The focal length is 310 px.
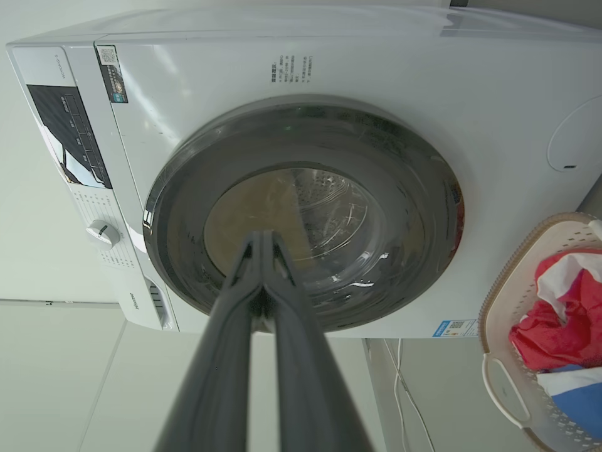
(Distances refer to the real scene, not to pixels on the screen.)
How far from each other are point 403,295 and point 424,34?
1.368ft

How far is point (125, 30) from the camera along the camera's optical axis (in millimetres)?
360

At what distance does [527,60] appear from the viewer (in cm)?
38.1

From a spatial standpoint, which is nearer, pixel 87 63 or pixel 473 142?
pixel 87 63

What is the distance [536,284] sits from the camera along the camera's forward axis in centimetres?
51.8

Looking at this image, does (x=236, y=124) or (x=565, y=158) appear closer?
(x=236, y=124)

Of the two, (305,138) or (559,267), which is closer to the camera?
(305,138)

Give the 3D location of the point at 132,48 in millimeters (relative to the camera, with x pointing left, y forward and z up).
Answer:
(189, 319, 202)

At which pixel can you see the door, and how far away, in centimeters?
[411,188], 43.3 centimeters

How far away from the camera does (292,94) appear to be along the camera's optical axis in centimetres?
37.3

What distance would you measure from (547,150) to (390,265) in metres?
0.270

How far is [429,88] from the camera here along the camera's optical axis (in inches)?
15.27

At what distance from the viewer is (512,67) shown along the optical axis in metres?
0.384

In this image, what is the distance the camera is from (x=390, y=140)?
1.250 ft

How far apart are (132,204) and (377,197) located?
37.9cm

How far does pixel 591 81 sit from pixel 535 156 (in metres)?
0.104

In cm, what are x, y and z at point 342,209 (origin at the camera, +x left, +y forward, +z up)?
(-6.9, 55.0, 3.0)

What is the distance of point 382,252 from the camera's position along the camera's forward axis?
55.2cm
